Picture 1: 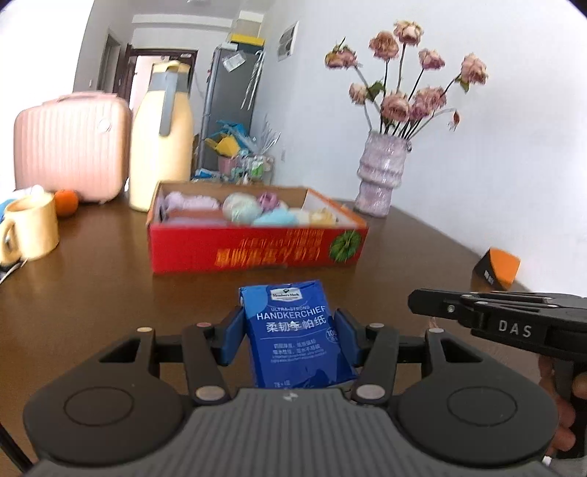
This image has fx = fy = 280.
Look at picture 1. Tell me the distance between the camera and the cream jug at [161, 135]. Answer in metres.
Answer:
About 0.453m.
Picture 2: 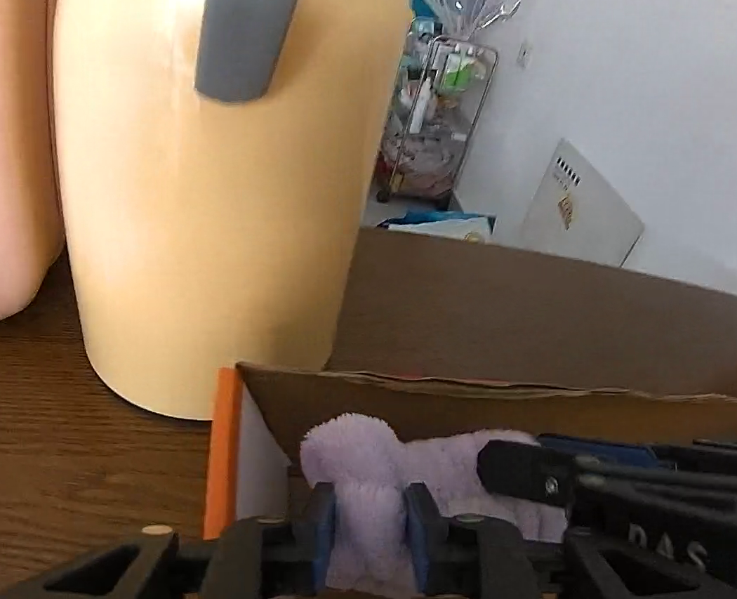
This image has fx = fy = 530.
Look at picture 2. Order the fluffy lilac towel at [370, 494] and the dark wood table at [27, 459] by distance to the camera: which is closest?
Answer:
Looks like the fluffy lilac towel.
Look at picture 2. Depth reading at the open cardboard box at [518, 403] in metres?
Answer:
Around 0.210m.
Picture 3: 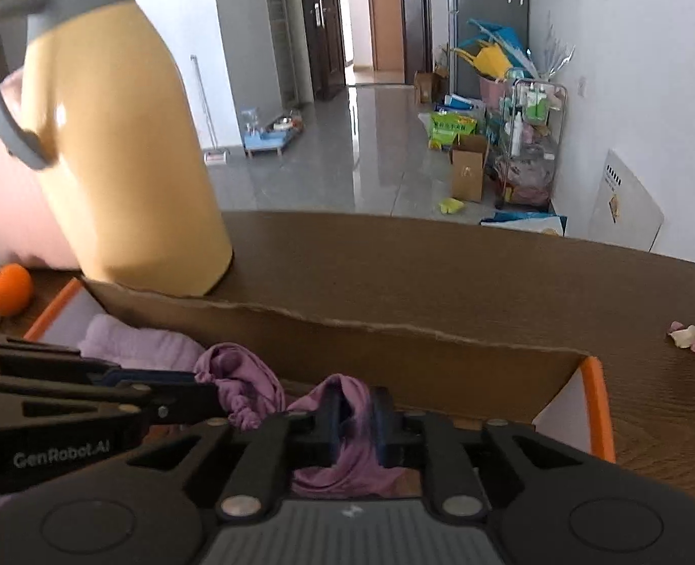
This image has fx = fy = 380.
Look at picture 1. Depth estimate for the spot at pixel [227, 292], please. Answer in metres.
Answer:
About 0.324m from the camera.
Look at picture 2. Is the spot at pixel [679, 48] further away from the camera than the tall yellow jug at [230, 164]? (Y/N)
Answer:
Y
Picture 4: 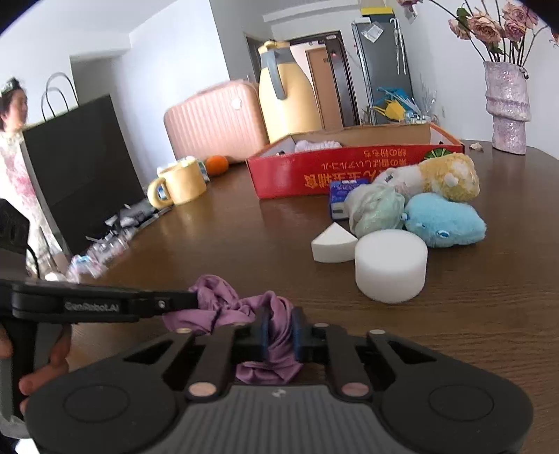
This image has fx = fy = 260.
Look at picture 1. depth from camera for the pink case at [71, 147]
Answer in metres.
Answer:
The depth is 0.412m.
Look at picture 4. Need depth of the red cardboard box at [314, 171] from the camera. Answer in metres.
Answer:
0.366m from the camera.
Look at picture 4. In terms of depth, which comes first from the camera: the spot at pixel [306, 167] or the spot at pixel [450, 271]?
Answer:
The nearer one is the spot at pixel [450, 271].
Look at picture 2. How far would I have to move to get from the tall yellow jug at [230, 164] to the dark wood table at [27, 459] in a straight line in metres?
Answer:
Roughly 0.165m.
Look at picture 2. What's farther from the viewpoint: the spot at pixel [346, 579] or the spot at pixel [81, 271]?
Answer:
Probably the spot at pixel [81, 271].
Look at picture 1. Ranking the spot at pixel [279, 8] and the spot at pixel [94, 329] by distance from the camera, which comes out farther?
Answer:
It would be the spot at pixel [279, 8].
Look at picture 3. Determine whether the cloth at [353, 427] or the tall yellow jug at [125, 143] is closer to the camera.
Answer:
Looks like the cloth.
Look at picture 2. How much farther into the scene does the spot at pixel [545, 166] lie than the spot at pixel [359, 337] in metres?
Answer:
By about 1.095m.
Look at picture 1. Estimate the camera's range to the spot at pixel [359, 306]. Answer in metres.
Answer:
About 0.346m from the camera.
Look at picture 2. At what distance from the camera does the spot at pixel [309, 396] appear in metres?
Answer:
0.189m, roughly.
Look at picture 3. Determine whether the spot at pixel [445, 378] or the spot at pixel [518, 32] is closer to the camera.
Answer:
The nearer one is the spot at pixel [445, 378].
